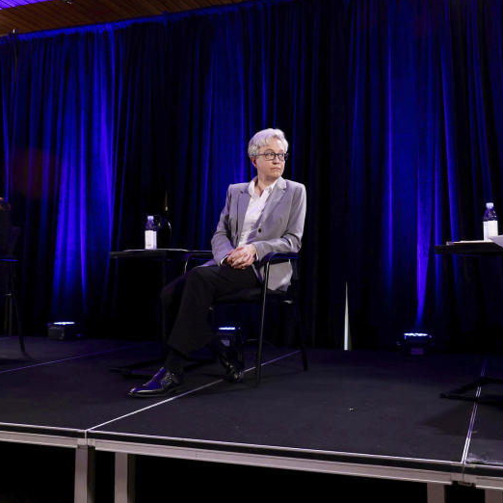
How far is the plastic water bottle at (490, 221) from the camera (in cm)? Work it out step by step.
Edge pixels: (488, 202), (490, 240)
Real size ≈ 14.5 cm
Apparent size = √((490 − 488)² + (240 − 202)²) = 38 px
Focal length ≈ 600 px
Distance from the camera = focal length × real size / apparent size = 600 × 14.5 / 38 = 228.9 cm
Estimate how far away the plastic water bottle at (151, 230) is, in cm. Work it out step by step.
Edge pixels: (152, 215), (149, 250)
Real size ≈ 17.8 cm
Apparent size = √((152 − 149)² + (250 − 215)²) = 35 px
Distance from the camera = focal length × real size / apparent size = 600 × 17.8 / 35 = 305.1 cm
